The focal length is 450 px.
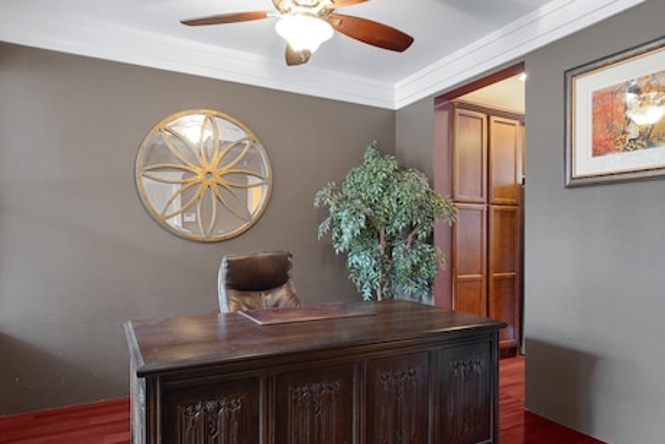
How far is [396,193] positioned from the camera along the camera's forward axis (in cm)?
343

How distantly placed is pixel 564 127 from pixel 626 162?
0.47 meters

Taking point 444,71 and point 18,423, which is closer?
point 18,423

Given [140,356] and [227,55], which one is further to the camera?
[227,55]

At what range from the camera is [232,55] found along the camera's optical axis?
3622mm

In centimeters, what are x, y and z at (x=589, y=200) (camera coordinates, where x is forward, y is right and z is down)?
(259, 152, -13)

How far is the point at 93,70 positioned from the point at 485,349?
10.2ft

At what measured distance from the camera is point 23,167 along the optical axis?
305cm

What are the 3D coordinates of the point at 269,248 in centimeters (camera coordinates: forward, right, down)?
(379, -52, 22)

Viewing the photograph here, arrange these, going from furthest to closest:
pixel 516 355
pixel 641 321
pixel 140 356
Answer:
pixel 516 355 → pixel 641 321 → pixel 140 356

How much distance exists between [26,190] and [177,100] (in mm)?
1167

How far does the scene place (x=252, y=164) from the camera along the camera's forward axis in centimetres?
372

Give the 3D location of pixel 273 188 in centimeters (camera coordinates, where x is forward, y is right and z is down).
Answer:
(381, -48, -27)

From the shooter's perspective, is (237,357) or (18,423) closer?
(237,357)

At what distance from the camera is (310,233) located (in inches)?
155

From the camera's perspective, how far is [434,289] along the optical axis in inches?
153

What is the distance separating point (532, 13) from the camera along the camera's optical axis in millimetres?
2903

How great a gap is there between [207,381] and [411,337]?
0.84 meters

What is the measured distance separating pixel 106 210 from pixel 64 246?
35 cm

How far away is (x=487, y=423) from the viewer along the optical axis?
213 centimetres

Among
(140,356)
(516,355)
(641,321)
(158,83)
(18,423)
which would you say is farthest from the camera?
(516,355)

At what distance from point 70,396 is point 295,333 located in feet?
7.00

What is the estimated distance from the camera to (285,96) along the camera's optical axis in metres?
3.90
